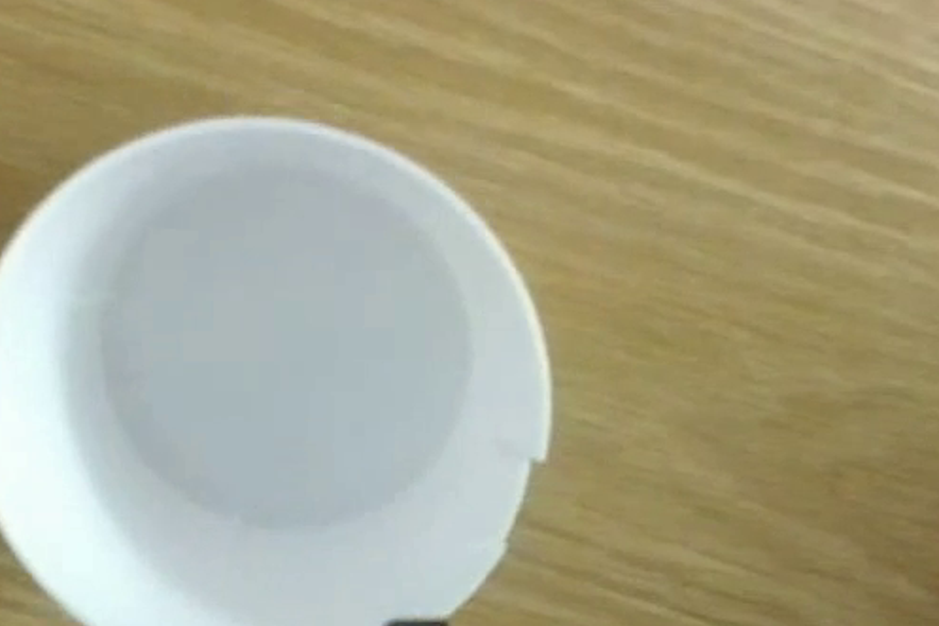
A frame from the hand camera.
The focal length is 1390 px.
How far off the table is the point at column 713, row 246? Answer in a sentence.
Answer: It's 0 mm up.
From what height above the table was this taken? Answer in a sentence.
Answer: It's 254 mm up.
